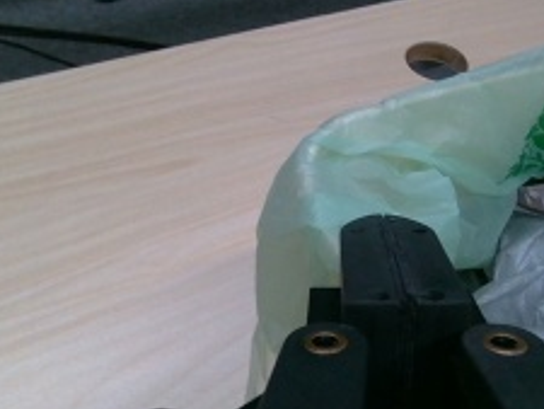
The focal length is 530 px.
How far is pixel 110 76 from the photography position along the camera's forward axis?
385 mm

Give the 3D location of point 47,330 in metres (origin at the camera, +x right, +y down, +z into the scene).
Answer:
(-0.108, 0.062, 0.266)

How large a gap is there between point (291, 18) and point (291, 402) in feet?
5.169

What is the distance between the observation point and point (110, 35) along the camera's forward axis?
1.464 m

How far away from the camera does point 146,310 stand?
0.271 meters

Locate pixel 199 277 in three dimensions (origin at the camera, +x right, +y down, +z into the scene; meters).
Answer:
(-0.038, 0.039, 0.283)

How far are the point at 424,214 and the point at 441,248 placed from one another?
0.130 feet

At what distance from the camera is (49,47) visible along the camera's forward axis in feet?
4.694

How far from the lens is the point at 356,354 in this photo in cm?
6.8

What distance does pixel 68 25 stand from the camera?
1489mm

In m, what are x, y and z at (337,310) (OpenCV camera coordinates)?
(0.011, 0.018, 0.088)

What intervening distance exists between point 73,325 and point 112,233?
0.056 m

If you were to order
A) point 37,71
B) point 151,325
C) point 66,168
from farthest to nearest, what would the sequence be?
1. point 37,71
2. point 66,168
3. point 151,325

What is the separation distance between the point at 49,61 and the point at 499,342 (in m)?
1.491

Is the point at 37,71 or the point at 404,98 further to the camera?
the point at 37,71

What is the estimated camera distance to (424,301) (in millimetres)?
79

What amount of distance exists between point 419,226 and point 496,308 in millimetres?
87

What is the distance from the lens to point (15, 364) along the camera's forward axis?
25.5 cm

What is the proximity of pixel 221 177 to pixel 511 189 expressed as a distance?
18.4 cm

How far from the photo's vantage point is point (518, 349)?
0.067m

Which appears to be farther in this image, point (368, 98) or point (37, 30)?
point (37, 30)

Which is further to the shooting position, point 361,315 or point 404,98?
point 404,98

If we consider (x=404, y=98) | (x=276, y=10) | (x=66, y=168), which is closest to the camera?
(x=404, y=98)
